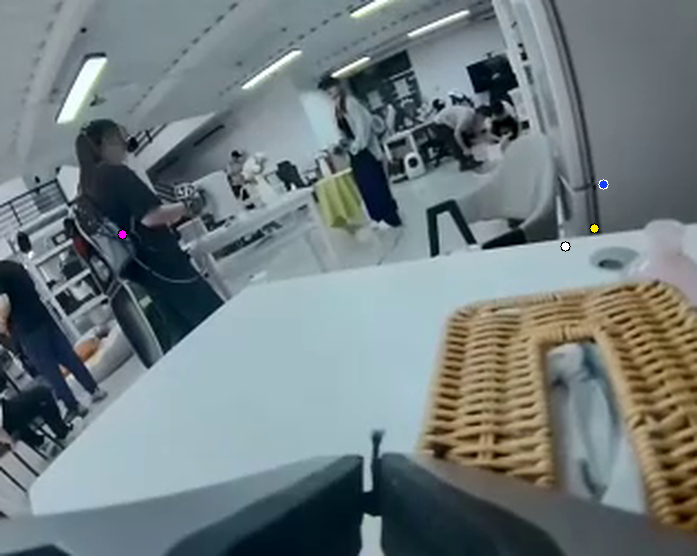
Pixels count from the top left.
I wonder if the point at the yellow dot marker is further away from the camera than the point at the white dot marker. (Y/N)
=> Y
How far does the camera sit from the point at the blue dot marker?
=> Around 65.5 cm
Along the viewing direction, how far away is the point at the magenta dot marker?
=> Around 133.8 cm
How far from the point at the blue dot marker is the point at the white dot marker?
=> Around 45.0 cm
